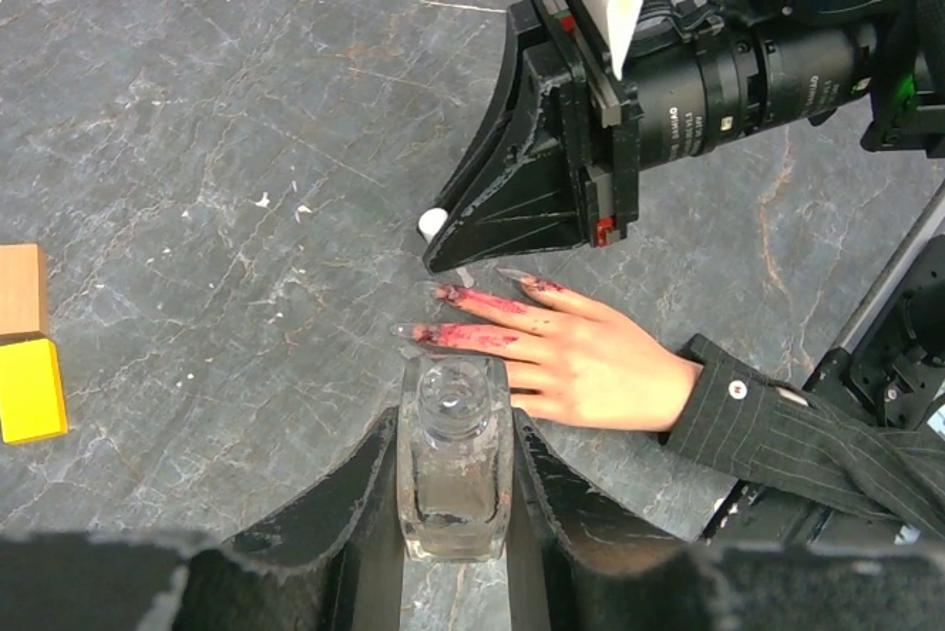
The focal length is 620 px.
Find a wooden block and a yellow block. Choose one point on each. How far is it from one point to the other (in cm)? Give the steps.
Wooden block: at (13, 262), depth ≈ 32.3 cm
Yellow block: at (26, 371), depth ≈ 31.1 cm
Difference in the image plane ≈ 5.9 cm
Depth difference = 32.3 − 31.1 = 1.2 cm
Straight-line distance = √(difference in the image plane² + depth difference²) = √(5.9² + 1.2²) = 6.0 cm
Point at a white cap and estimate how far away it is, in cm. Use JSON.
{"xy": [431, 220], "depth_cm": 30.2}
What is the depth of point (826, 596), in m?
0.03
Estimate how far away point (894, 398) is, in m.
0.47
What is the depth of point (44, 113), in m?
0.36
